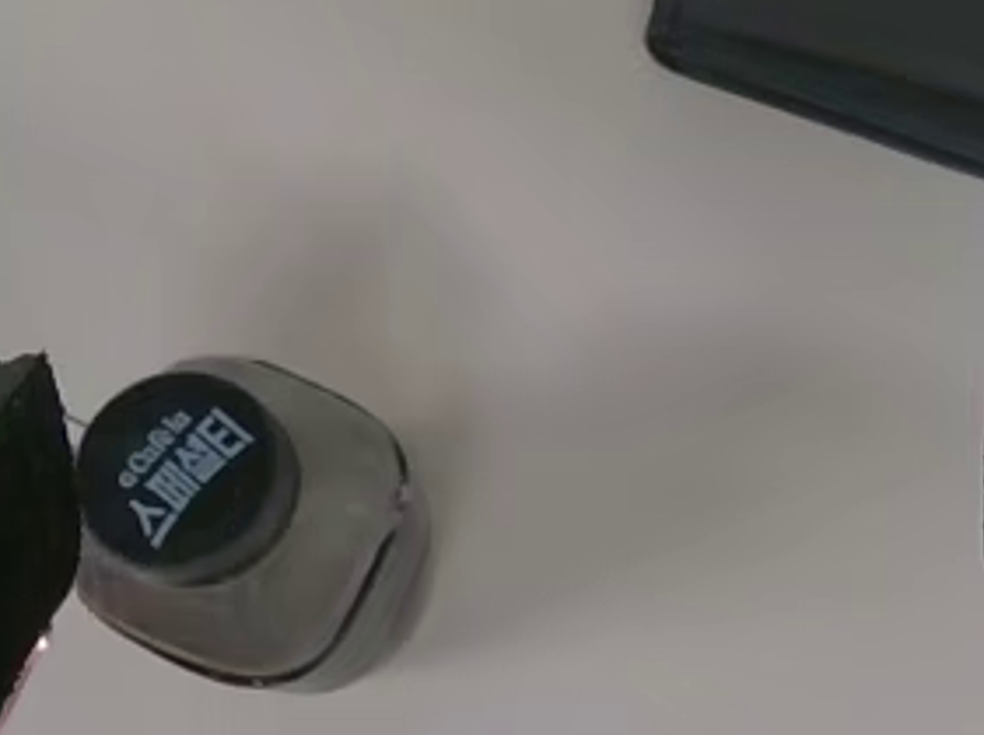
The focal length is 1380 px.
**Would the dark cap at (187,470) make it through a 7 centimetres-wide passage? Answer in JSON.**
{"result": true}

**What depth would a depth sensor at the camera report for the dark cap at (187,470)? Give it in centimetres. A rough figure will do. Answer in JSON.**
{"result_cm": 26}

